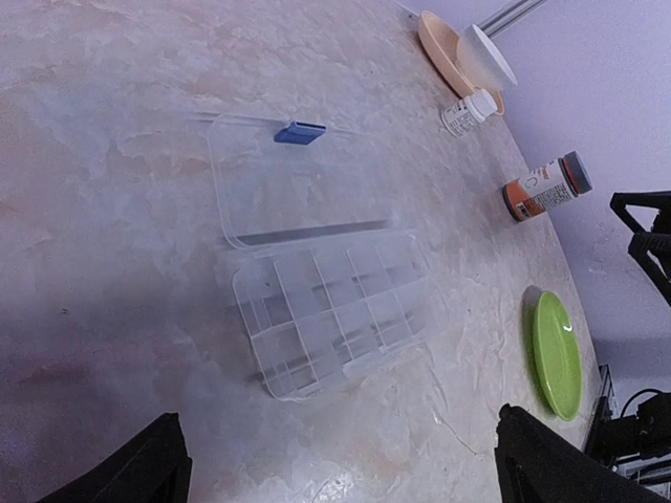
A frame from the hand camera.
* **the lid at (x=285, y=193) side relative to gripper (left/right):** Left.
* **the small white bottle at (x=472, y=110) side relative to gripper (left/right):** Right.
* **the small white bottle at (x=472, y=110) vertical offset from gripper line, gripper frame:** Up 0.07 meters.
* **the small white bottle at (x=472, y=110) ahead of fingertips along the approach axis:** 0.33 meters.
* **tool tip to the lid at (x=285, y=193) along axis:** 0.13 meters.
